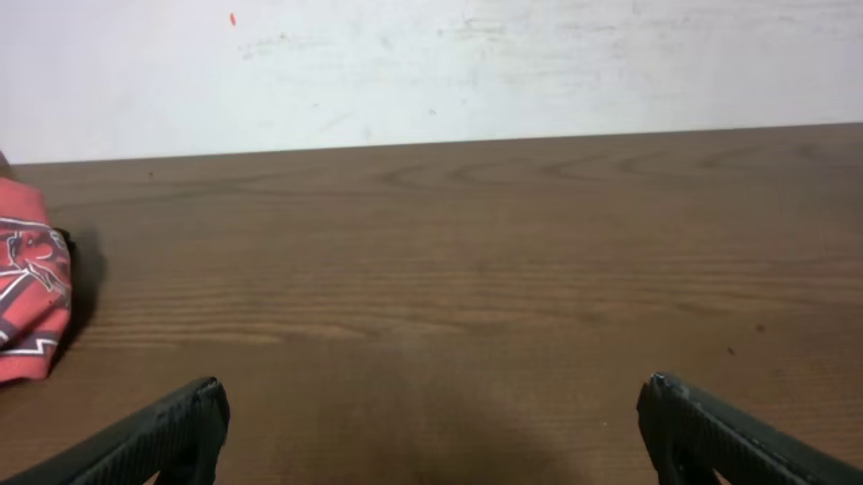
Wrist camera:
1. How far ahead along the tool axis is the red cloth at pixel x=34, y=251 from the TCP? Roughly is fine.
~0.22 metres
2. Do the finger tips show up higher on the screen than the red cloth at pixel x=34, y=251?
no
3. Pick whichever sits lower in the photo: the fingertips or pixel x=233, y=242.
the fingertips
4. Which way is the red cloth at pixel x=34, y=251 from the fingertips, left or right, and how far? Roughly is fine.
0.30 metres left
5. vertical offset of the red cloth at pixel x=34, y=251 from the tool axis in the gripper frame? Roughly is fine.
0.08 metres down
